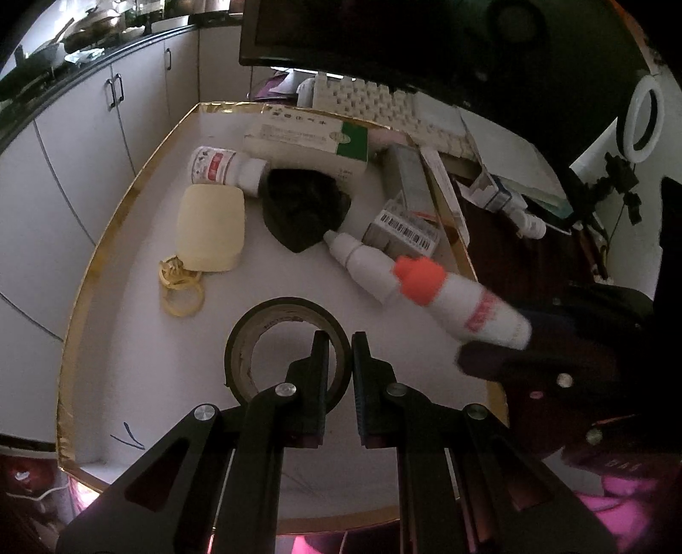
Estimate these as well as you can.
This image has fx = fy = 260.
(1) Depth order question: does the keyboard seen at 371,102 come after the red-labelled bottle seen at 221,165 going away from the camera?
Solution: yes
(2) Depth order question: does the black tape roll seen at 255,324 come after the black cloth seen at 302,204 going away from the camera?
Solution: no
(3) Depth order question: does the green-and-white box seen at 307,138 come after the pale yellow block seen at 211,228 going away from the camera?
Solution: yes
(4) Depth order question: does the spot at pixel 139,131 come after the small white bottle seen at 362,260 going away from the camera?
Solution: yes
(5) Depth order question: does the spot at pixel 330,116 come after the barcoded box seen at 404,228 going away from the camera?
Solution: yes
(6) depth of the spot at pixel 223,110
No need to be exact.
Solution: Around 20 centimetres.
